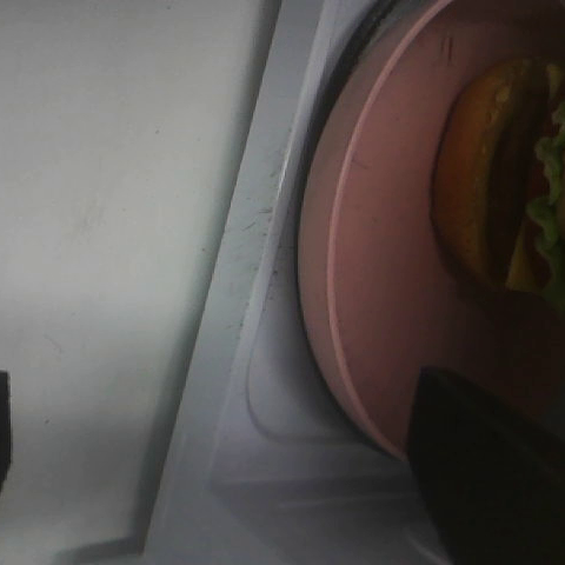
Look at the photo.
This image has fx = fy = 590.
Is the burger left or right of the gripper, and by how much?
139 mm right.
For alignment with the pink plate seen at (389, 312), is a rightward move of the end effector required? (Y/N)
Y.
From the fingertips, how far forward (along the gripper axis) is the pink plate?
About 151 mm.
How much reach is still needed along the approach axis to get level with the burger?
About 161 mm.
